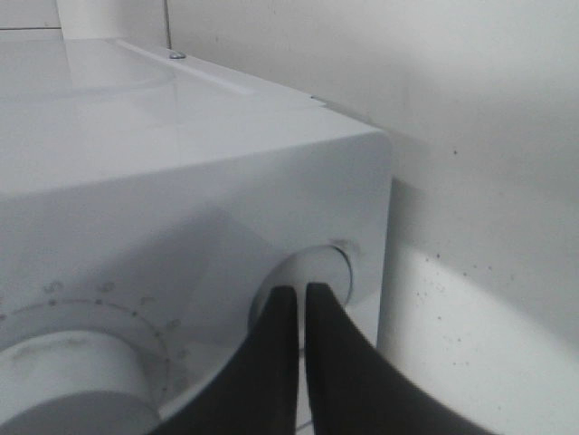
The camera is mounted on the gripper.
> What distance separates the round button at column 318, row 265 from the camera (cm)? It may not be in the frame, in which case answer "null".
11.8
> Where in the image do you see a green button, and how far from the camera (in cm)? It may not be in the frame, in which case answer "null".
null
